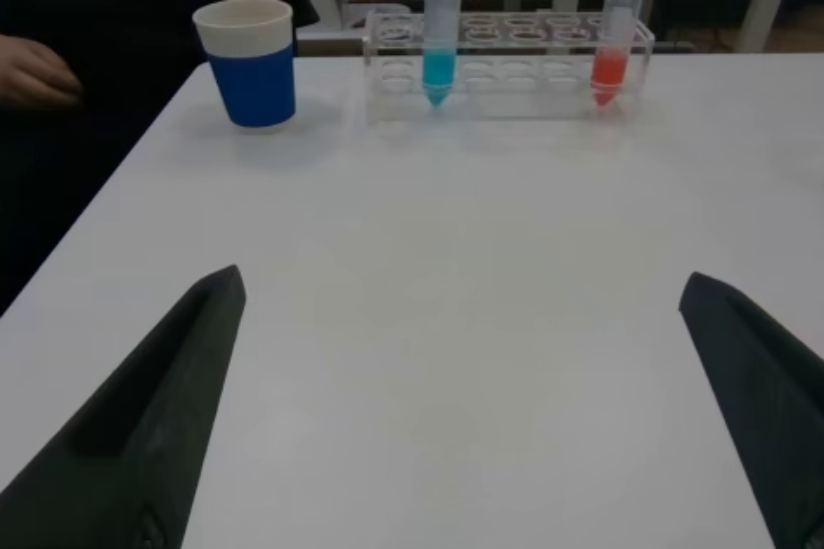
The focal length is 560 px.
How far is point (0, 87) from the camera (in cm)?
69.6
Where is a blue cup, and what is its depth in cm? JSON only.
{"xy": [253, 83], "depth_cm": 45.1}
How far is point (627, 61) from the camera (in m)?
0.478
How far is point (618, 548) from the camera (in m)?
0.229
